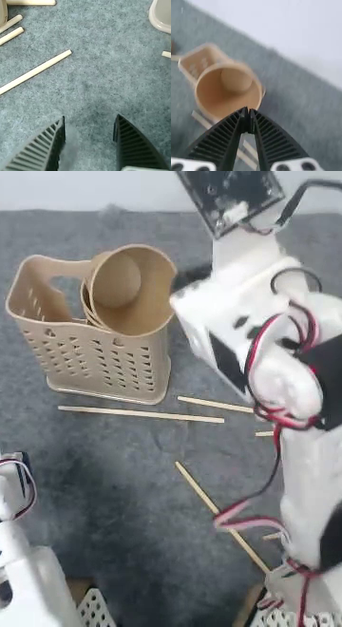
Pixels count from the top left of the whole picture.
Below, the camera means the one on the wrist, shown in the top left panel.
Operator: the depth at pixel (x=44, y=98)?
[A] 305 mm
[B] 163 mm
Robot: B
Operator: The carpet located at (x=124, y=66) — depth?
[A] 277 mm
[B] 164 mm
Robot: B
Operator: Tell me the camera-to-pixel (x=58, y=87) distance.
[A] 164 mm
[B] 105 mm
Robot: A
